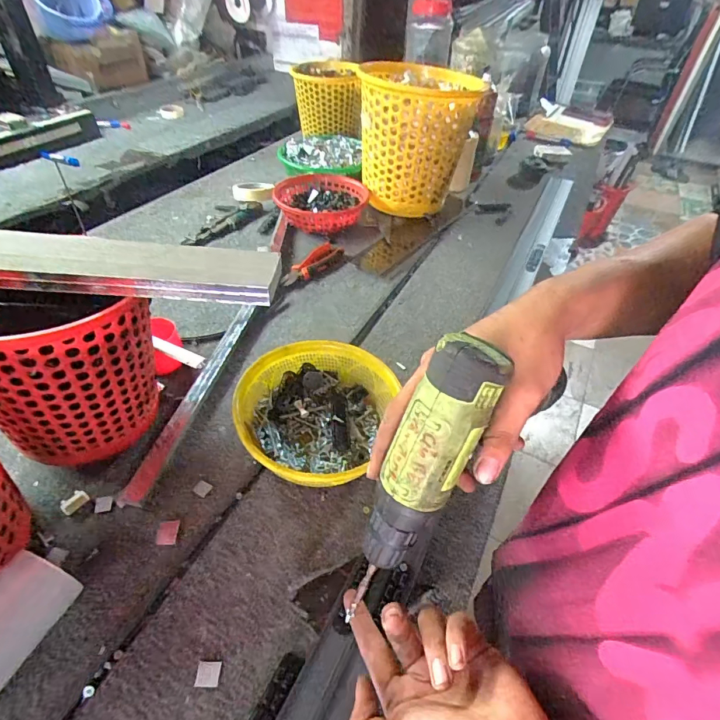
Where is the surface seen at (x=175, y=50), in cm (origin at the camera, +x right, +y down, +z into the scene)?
(-63.4, -106.7, 146.9)

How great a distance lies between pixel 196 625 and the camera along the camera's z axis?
1.251 feet

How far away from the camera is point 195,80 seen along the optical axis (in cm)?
153.6

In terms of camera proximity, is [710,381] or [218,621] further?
[218,621]

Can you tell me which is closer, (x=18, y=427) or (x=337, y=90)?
(x=18, y=427)

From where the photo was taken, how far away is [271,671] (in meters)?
0.36

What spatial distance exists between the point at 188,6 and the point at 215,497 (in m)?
1.69

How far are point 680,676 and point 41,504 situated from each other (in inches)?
21.29

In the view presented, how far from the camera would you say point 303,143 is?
0.95m

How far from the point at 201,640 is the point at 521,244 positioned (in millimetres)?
841

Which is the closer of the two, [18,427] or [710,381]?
[710,381]

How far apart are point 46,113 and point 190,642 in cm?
142.2

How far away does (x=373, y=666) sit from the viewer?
1.094 ft

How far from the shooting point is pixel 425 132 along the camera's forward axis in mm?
780

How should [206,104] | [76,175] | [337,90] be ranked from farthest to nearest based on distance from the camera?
[206,104], [76,175], [337,90]

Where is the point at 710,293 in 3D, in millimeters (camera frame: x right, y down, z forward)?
(206, -39, 250)

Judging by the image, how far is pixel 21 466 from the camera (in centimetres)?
47.0

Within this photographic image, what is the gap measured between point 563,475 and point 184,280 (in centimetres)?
35.7

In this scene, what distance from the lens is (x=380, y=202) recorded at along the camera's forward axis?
89.0cm

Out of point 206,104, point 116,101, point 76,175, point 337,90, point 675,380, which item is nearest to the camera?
point 675,380

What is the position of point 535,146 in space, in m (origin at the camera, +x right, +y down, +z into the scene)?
(0.526, -0.641, 1.279)

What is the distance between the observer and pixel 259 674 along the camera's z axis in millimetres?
358

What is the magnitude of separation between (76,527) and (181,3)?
1684 mm
